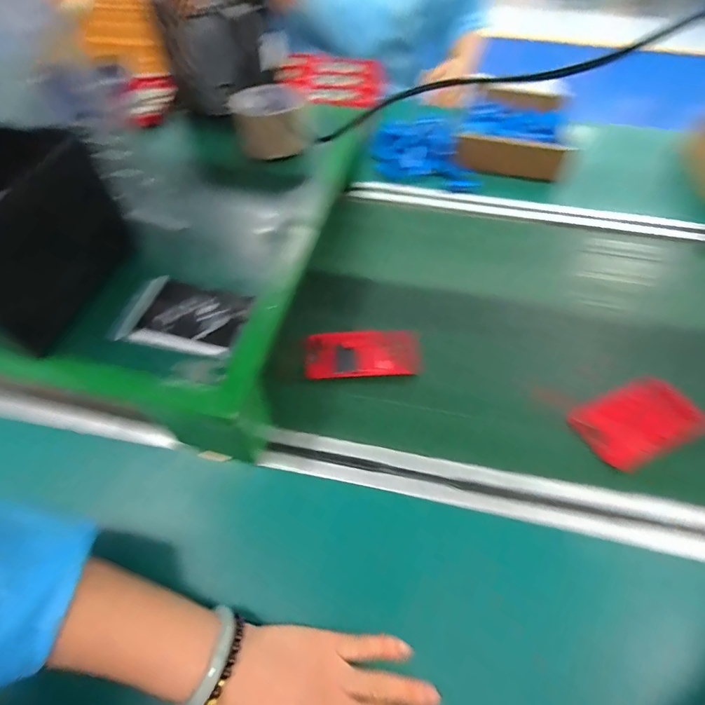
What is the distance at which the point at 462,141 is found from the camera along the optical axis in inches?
25.73

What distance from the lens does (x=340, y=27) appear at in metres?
0.832

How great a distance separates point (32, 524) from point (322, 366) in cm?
27.7

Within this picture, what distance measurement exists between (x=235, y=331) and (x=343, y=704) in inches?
11.40

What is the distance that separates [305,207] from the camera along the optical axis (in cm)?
49.5

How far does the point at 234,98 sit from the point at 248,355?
0.354 m

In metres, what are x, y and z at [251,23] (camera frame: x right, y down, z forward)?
(-0.114, -0.373, 0.447)

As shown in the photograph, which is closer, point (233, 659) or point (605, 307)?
point (233, 659)

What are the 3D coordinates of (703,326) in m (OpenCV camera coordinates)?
(0.510, -0.037, 0.574)

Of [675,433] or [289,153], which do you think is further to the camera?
[289,153]

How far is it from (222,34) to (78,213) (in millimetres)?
273

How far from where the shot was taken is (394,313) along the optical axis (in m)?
0.570

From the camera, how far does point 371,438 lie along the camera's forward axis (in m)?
0.458

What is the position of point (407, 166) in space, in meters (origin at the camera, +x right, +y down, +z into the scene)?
(0.089, -0.299, 0.635)

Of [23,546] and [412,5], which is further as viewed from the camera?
[412,5]

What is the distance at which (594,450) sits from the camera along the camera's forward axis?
0.397 m

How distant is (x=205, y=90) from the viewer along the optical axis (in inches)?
21.35

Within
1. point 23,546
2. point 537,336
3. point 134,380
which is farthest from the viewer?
point 537,336

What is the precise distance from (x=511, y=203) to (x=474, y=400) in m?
0.389

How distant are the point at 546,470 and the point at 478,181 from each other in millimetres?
481

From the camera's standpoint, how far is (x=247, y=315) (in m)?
0.350

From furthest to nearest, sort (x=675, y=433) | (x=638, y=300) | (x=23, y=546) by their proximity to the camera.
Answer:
(x=638, y=300) → (x=675, y=433) → (x=23, y=546)

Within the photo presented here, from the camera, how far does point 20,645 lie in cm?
23.5
